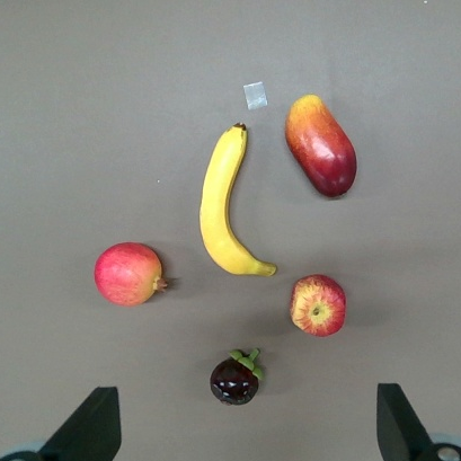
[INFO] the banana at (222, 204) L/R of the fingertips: left
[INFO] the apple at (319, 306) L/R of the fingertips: right
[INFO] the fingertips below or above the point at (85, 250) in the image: below
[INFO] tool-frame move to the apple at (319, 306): 2.2 in right, then 2.1 in down, then 13.2 in forward
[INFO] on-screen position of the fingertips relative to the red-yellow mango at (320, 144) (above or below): below
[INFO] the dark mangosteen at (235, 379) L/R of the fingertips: left
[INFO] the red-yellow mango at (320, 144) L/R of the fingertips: right
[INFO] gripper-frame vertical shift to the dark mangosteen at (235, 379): 6.1 in down
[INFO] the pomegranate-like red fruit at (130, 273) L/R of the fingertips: left
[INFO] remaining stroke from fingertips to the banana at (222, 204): 14.4 in
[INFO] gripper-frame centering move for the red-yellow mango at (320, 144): 2.2 in right, then 5.1 in up
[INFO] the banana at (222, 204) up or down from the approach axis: up
